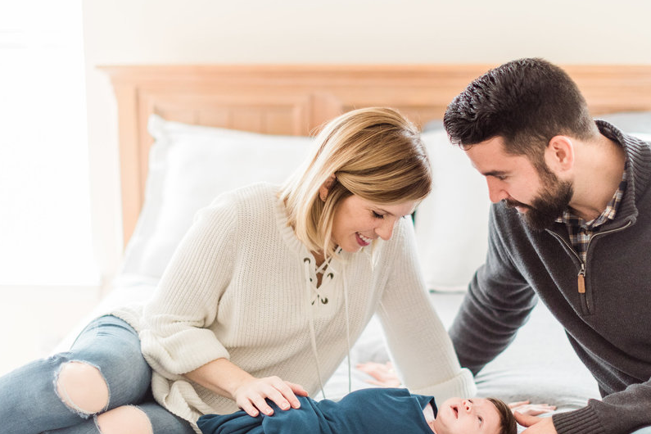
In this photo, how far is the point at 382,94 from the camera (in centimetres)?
261

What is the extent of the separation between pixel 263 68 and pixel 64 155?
32.4 inches

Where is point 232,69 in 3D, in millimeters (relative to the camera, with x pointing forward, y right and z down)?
(2613, -286, -459)

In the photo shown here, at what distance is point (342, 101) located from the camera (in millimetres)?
2645

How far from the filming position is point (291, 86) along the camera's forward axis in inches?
104

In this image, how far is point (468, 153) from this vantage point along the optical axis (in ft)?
4.66

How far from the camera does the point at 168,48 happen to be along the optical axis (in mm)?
2766

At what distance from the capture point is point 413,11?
8.70ft

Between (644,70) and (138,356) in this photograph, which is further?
(644,70)

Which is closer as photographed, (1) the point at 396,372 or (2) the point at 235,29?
(1) the point at 396,372

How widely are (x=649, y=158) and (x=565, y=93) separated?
19 centimetres

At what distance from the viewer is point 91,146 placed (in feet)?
9.38

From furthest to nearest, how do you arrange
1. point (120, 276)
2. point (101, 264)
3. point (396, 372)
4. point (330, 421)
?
1. point (101, 264)
2. point (120, 276)
3. point (396, 372)
4. point (330, 421)

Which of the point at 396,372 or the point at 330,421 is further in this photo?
the point at 396,372

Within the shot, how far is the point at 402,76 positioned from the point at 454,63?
0.19 m

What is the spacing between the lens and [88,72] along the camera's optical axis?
280 cm

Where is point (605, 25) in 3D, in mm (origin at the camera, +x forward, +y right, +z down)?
(2583, 883, -603)

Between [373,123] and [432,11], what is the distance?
1.31 metres

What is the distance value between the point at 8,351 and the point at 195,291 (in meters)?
1.77

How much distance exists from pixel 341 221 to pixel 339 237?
0.04 metres

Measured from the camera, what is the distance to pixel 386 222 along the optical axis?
1.48 m

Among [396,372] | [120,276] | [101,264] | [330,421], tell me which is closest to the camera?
[330,421]

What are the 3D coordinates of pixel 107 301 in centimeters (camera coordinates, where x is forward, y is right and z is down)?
(216, -55, 22)
